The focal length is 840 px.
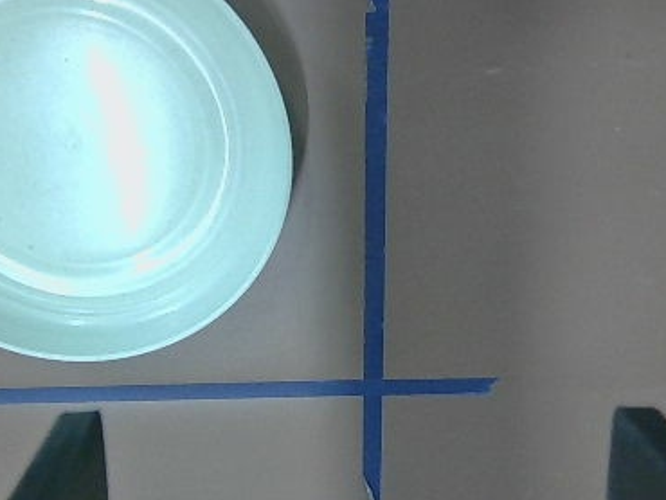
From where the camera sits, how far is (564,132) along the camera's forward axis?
37.8 cm

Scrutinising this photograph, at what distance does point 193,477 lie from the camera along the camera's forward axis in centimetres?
45.8

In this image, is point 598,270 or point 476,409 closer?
point 598,270

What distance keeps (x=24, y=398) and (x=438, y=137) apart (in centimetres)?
24.9

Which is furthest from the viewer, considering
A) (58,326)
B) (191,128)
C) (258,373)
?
(258,373)

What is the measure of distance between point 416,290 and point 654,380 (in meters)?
0.134

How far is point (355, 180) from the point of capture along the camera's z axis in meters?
0.385

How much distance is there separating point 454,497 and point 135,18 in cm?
30.1

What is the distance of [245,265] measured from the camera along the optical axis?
377mm

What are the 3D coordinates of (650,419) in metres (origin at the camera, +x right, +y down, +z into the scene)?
(0.051, 0.027, 0.138)

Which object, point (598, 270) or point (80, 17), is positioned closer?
point (80, 17)

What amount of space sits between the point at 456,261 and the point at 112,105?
175mm

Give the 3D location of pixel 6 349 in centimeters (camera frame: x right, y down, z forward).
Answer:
(-16.5, 5.0, 42.0)

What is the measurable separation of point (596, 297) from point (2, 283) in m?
0.284

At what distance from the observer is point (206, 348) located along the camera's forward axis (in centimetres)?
42.2

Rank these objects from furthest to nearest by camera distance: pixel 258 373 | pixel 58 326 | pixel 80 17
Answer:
pixel 258 373, pixel 58 326, pixel 80 17

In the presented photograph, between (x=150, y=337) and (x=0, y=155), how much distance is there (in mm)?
107

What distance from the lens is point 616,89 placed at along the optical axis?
14.57 inches

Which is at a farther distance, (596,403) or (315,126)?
(596,403)

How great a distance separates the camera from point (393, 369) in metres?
0.431

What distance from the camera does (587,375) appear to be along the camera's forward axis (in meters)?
0.435

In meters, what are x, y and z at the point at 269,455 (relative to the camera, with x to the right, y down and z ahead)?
(-0.034, 0.110, 0.452)

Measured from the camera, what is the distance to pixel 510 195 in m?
0.390
